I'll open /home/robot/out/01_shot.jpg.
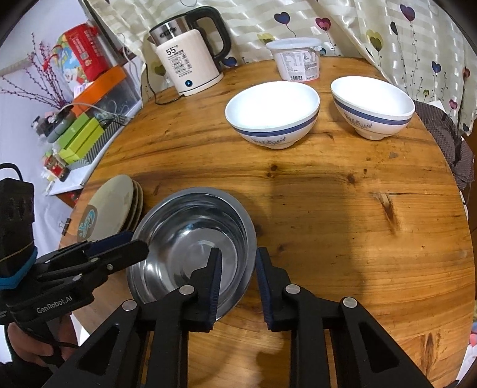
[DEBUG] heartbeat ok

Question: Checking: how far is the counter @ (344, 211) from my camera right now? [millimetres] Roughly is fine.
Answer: roughly 162 millimeters

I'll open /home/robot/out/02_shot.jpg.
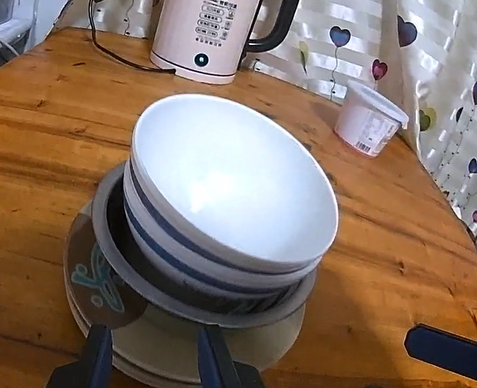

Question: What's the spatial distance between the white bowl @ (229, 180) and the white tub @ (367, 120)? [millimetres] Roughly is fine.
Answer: roughly 391 millimeters

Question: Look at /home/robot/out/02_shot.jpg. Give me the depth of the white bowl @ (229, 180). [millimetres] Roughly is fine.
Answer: roughly 220 millimeters

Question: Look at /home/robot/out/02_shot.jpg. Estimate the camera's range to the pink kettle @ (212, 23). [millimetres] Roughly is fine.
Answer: roughly 488 millimeters

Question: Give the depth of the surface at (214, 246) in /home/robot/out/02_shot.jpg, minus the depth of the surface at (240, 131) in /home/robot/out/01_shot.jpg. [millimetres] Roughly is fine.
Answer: -60 millimeters

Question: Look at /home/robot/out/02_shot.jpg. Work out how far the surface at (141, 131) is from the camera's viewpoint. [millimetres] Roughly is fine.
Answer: roughly 160 millimeters

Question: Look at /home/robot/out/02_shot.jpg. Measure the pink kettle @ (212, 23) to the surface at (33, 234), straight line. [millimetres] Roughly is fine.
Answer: roughly 406 millimeters

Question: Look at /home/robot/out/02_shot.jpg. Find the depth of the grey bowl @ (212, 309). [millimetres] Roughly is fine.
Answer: roughly 150 millimeters

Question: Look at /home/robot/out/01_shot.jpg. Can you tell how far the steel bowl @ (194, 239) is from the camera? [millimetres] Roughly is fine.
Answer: roughly 190 millimeters

